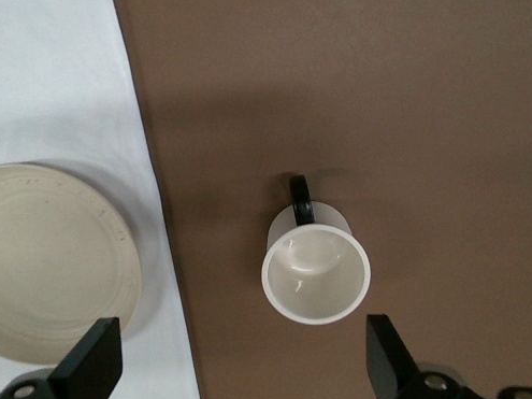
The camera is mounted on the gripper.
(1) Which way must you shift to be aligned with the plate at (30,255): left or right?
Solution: Left.
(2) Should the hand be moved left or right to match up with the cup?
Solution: Right.
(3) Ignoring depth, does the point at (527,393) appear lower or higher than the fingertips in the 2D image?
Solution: Lower.
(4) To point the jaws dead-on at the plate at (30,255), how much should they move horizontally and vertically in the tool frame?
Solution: 24.3 cm left; 6.1 cm down.
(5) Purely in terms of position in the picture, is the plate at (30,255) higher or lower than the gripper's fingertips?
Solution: Higher.
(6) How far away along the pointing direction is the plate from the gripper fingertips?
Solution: 27.2 cm.
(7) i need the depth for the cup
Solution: 44.6 cm.
